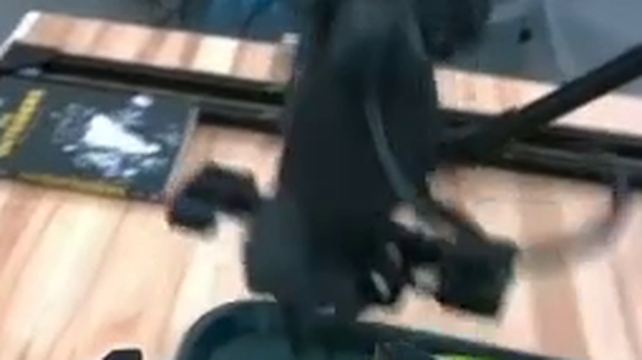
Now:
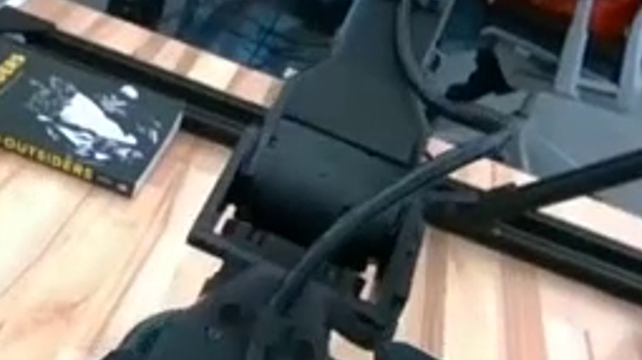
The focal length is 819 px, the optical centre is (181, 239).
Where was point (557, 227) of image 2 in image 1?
[571, 136]
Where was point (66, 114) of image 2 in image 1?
[89, 139]
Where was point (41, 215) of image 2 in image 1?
[88, 241]
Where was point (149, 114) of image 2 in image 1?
[164, 118]
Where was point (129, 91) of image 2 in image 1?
[141, 101]
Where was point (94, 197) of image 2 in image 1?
[131, 212]
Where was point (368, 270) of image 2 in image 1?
moved
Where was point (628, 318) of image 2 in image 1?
out of view
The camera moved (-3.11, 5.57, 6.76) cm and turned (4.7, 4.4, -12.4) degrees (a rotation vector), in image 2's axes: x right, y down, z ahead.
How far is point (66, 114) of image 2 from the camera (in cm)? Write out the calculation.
In image 1: (89, 139)
Lens distortion: small
With the camera's turn undone = (89, 139) rotated by (-4.7, -4.4, 12.4) degrees = (43, 181)
Parallax in y = 181 - 114 = 67 px
Pixels from centre = 181 - 239 = -58 px
Depth = (focal length * move down - pixels from centre * move ahead) / parallax = (819 * 5.57 - (-58) * 6.76) / 67 = (4561.83 - (-392.08)) / 67 = 4953.91 / 67 = 73.9 cm
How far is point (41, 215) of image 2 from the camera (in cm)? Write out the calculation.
In image 1: (88, 241)
Lens distortion: small
With the camera's turn undone = (88, 241) rotated by (-4.7, -4.4, 12.4) degrees = (18, 281)
Parallax in y = 281 - 215 = 66 px
Pixels from centre = 281 - 239 = 42 px
Depth = (focal length * move down - pixels from centre * move ahead) / parallax = (819 * 5.57 - 42 * 6.76) / 66 = (4561.83 - 283.92) / 66 = 4277.91 / 66 = 64.8 cm
